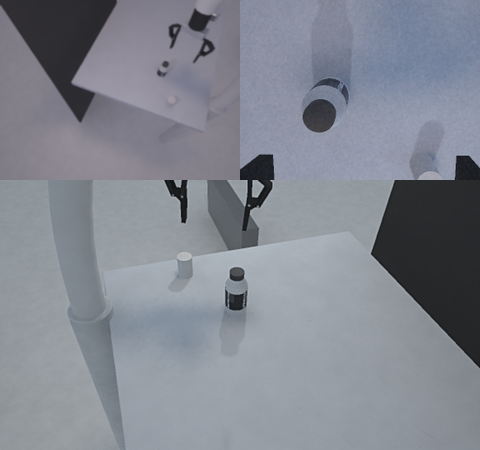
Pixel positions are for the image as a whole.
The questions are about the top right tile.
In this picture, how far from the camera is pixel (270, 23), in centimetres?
33.3
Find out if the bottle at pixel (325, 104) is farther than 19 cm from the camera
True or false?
true
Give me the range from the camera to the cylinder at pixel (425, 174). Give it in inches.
12.4
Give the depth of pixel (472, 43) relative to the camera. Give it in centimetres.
33.2
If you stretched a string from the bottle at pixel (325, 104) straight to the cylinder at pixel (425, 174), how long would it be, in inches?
6.3
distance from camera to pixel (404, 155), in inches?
14.5
